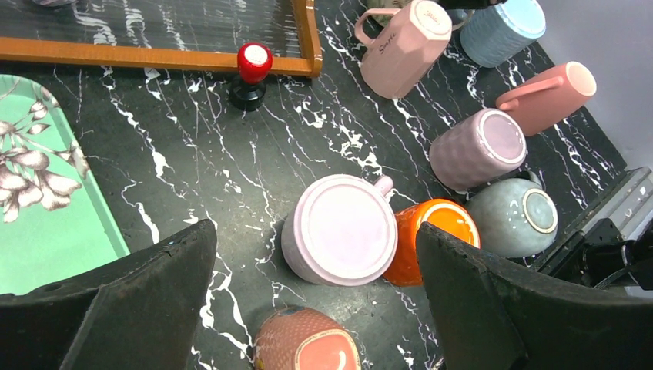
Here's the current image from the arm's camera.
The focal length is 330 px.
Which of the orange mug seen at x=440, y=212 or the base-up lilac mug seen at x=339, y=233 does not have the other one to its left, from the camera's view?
The base-up lilac mug.
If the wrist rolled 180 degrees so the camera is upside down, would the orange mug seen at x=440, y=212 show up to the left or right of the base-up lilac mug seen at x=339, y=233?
Left.
